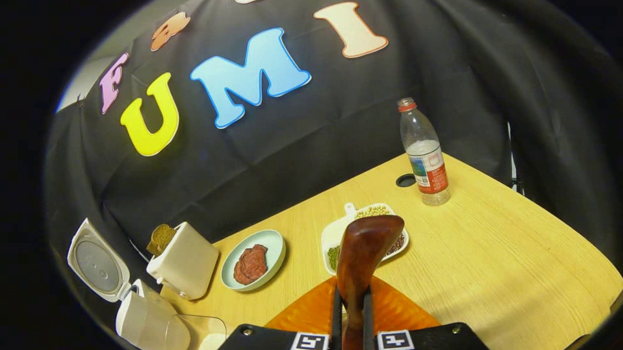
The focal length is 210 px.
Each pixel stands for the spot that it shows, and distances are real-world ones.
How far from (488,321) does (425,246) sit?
16.9 centimetres

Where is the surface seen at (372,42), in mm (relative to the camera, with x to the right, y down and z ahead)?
(171, -502, 532)

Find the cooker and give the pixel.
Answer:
(145,325)

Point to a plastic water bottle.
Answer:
[424,154]

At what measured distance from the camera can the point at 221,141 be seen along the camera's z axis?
66.6 cm

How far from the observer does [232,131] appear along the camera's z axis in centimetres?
65.6

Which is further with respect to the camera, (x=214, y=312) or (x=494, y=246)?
(x=214, y=312)

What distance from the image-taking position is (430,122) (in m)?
0.59

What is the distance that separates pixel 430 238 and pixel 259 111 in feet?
2.02

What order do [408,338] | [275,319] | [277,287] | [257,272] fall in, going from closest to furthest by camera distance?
[408,338]
[275,319]
[277,287]
[257,272]

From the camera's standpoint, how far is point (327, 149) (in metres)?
0.67

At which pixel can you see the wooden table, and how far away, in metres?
(503, 277), 0.135 metres

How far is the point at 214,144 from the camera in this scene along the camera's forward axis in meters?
0.67

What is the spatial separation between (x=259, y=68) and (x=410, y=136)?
55.7 centimetres

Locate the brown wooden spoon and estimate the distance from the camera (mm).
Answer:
(367, 245), 85 mm

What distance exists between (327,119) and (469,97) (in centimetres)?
46.7

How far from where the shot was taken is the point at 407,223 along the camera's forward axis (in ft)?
1.09

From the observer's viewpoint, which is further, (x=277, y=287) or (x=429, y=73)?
(x=429, y=73)

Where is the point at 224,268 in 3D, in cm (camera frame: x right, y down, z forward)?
(-24.5, 26.9, 46.6)

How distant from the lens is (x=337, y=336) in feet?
0.21

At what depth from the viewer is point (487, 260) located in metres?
0.17

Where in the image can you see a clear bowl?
(203, 341)
